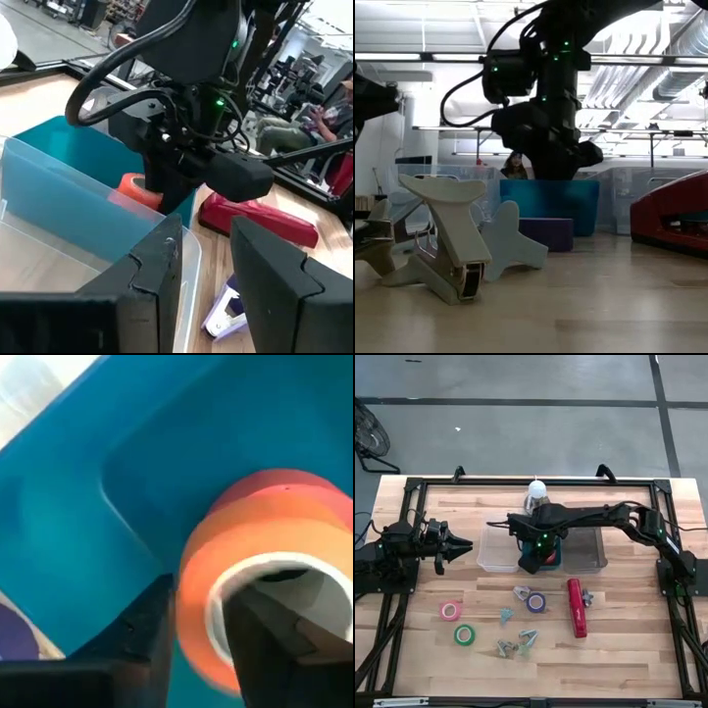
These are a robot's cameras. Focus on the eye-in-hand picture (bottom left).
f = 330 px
Lateral shift needed to align the end effector with the teal bin seen at column 72, row 478? Use centimetres.
Left 4.8 cm.
Q: in the end effector's frame, how should the end effector translate to align with the orange-red tape roll seen at column 287, row 566? Use centimetres.
Right 1.9 cm, then up 1.6 cm.
How far in front of the tool tip does the teal bin seen at column 72, row 478 sit along the tool axis, ignoring sideways offset? Use centimetres.
About 2.7 cm.
